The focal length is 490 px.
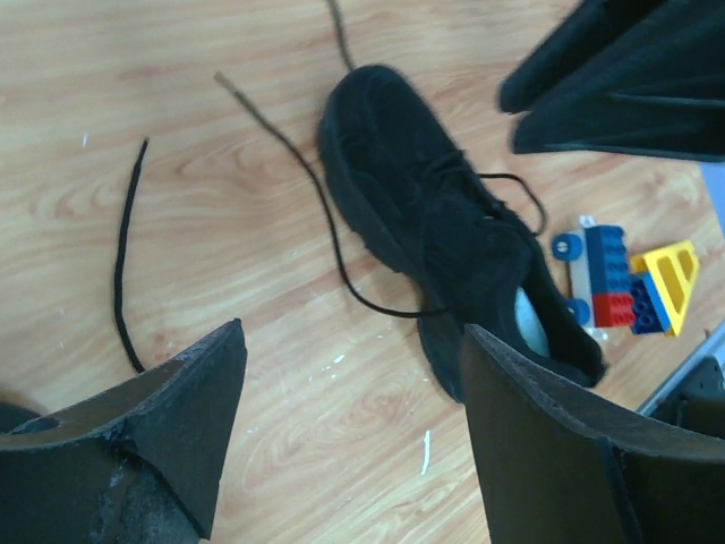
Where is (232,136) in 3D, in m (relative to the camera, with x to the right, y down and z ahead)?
(-0.091, -0.095, 0.342)

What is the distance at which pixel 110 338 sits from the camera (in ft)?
0.948

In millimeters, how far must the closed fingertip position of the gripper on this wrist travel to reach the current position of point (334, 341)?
214

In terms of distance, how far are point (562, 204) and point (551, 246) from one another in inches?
1.95

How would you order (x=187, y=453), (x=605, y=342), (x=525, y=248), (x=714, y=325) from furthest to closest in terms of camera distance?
(x=714, y=325), (x=605, y=342), (x=525, y=248), (x=187, y=453)

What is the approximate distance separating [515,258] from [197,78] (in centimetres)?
24.7

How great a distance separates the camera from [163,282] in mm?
308

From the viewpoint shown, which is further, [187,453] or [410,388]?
[410,388]

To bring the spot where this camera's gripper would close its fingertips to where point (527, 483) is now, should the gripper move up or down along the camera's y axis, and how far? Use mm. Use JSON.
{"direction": "down", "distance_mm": 21}

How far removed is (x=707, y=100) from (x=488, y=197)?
17.3 cm

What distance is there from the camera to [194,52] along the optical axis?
0.337m

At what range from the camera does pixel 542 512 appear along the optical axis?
85 millimetres

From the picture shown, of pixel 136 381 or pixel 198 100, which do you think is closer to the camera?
pixel 136 381

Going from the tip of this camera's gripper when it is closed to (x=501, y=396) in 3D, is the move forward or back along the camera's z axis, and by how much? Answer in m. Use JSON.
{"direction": "back", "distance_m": 0.043}

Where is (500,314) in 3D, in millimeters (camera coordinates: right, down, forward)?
(91, 28, 325)

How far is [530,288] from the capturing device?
34.3 cm

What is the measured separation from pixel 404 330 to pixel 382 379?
4.3cm

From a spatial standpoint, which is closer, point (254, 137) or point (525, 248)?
point (525, 248)

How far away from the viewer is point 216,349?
116mm

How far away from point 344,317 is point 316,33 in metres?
0.225

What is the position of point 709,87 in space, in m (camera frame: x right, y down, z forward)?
(0.113, -0.060, 0.159)

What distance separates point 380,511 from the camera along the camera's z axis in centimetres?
36.0

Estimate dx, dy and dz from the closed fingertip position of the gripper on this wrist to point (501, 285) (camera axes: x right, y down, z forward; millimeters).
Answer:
(93, -10, 171)

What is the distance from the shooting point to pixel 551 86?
0.647 ft

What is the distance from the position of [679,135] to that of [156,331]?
0.286m

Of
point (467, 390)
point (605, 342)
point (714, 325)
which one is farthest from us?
point (714, 325)

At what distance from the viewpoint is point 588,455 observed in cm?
6.9
